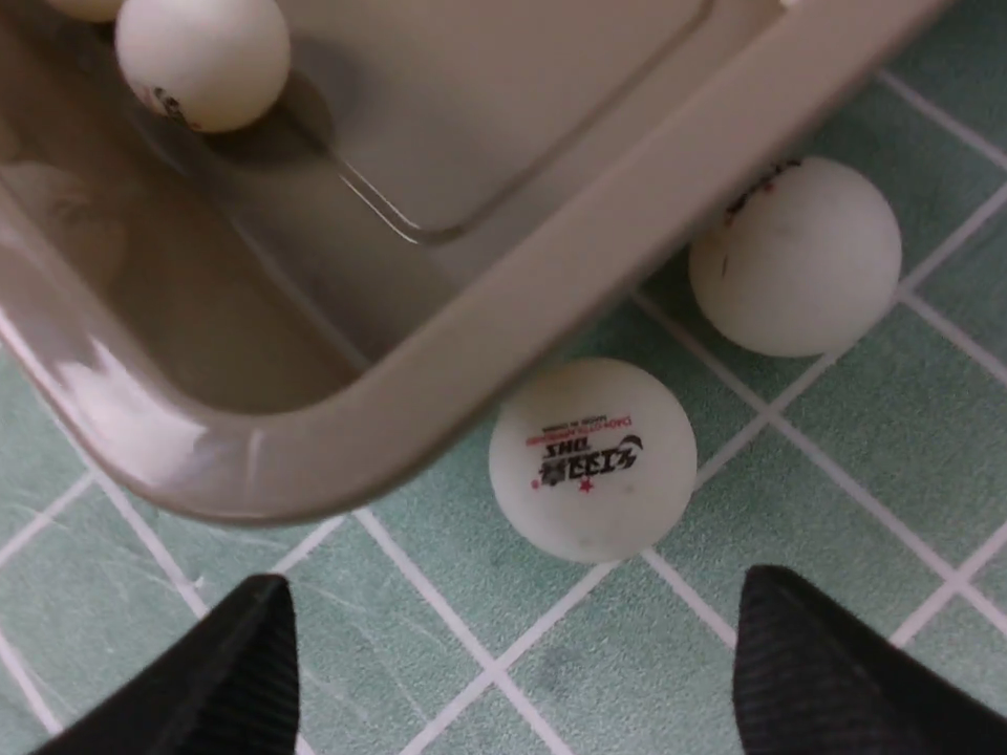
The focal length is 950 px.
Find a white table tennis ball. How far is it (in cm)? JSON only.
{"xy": [794, 268], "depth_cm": 15.0}
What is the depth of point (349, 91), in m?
0.21
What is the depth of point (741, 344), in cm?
16.5
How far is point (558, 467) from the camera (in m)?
0.14
